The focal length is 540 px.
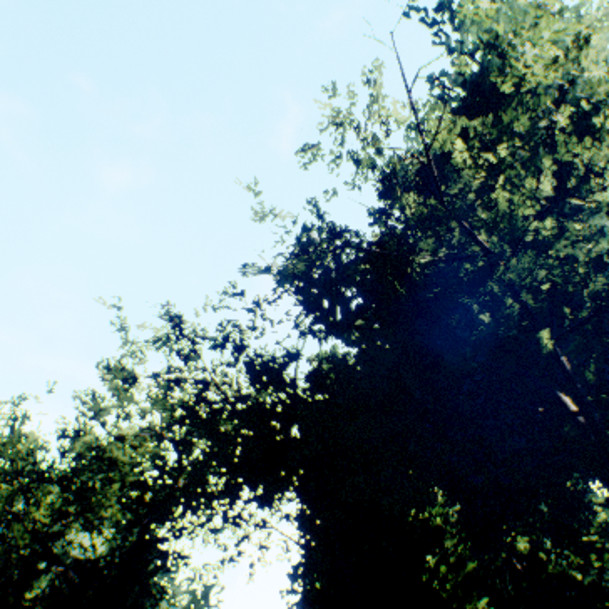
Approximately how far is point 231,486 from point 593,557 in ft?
147

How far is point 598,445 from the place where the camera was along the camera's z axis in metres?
14.2

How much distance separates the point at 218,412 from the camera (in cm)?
2202

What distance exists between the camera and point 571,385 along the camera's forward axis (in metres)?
14.1

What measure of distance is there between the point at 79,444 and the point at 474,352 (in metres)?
21.6

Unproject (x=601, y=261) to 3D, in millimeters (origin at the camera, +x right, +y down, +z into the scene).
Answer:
(7797, -1101, 12908)

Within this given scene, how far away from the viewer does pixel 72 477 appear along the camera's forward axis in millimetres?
34004

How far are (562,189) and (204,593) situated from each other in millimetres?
49387

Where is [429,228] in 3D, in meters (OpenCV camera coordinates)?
(3.74, -2.23, 15.30)

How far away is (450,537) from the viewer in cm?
5264

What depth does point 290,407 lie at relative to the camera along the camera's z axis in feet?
67.5

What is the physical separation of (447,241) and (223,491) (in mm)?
16565

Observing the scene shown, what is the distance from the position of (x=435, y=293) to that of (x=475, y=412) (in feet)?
43.3

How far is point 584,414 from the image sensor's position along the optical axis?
45.4ft

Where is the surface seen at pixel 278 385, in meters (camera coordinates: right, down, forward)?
(-0.76, 2.96, 19.97)

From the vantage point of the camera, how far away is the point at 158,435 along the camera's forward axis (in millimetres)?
23292

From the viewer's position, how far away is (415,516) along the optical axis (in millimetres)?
32829
